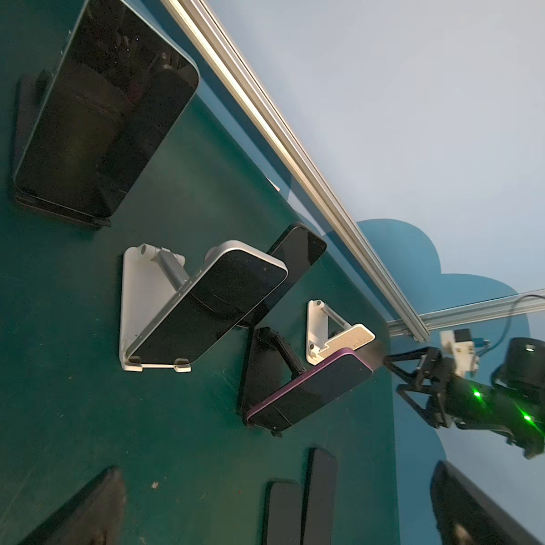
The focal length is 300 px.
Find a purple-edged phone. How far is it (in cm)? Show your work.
Pixel: (313, 392)
Edge pixels: (258, 425), (360, 359)
Size in pixels = √((360 - 258)² + (425 - 359)²) = 121 px
Real size ≈ 14.5 cm
Depth = focal length · real size / size in pixels = 300 · 14.5 / 121 = 36.0 cm
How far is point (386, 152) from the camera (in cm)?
48.5
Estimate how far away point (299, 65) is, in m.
0.402
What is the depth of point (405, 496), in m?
0.675
